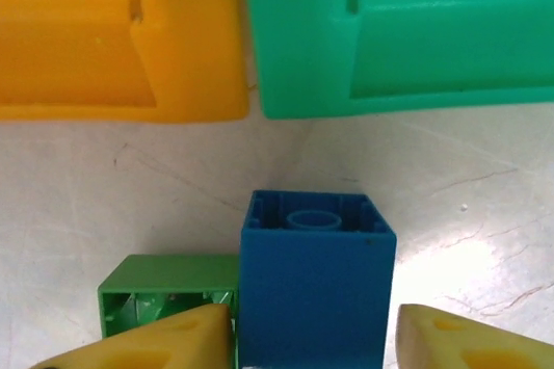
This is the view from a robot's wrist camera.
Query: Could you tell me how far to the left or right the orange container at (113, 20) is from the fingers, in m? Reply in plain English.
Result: In the left-right direction, the orange container at (113, 20) is displaced from the claw by 0.028 metres left.
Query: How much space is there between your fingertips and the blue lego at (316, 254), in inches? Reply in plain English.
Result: The Euclidean distance from the gripper fingertips to the blue lego at (316, 254) is 0.8 inches.
